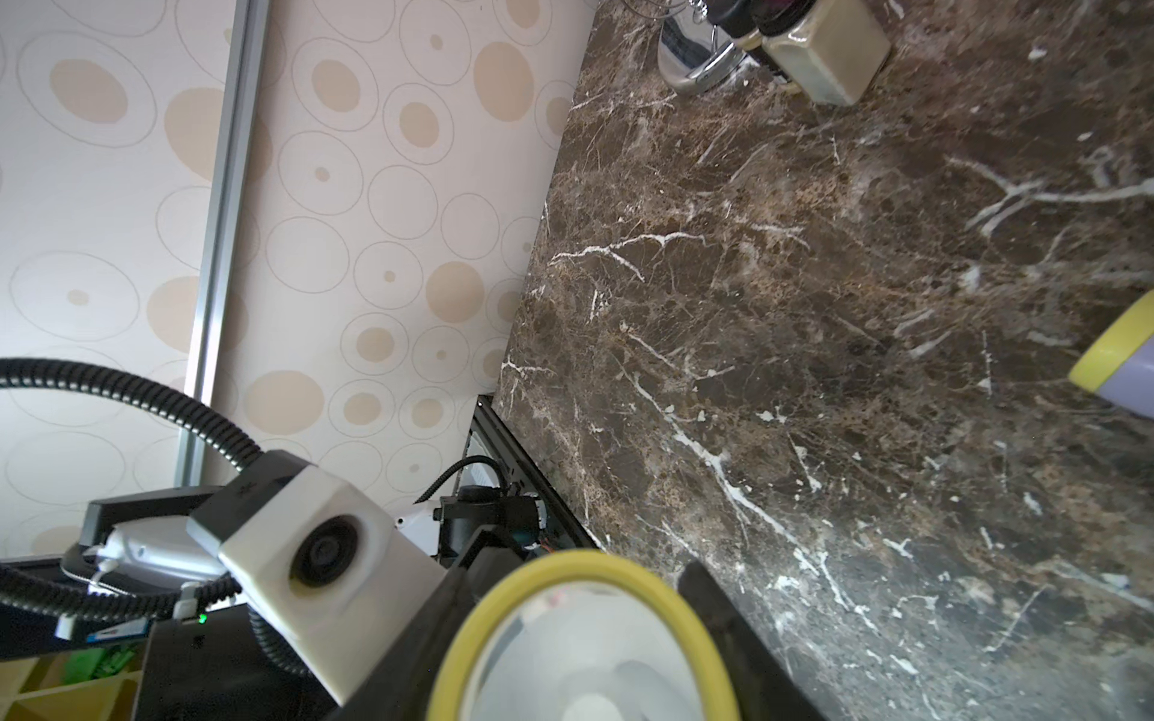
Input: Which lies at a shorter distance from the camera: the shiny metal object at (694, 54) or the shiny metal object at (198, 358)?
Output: The shiny metal object at (694, 54).
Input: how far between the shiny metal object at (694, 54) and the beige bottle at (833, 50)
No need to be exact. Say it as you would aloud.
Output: Nineteen centimetres.
